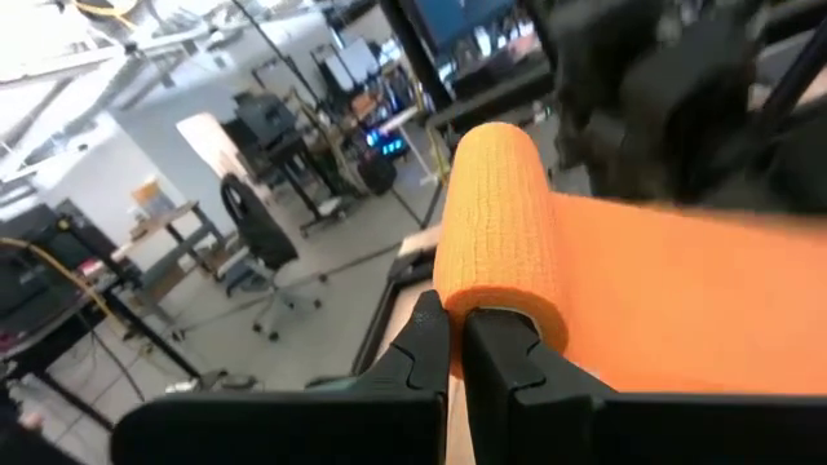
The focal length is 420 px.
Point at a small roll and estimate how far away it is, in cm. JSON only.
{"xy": [495, 266], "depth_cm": 9.4}
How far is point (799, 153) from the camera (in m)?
0.189
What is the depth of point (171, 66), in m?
4.707
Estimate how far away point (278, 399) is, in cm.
3.4
